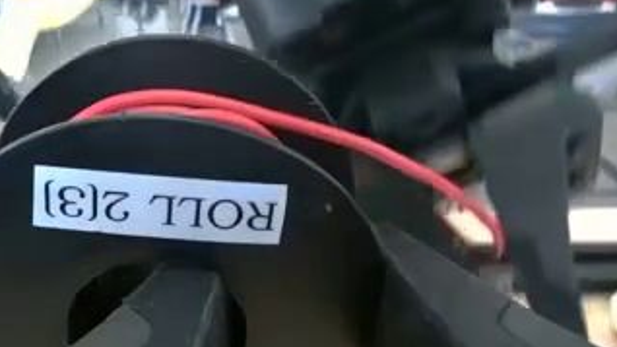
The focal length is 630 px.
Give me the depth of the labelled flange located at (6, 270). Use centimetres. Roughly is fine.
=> 9 cm
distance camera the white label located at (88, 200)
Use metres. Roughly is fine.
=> 0.08 m
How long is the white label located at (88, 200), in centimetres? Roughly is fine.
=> 3 cm
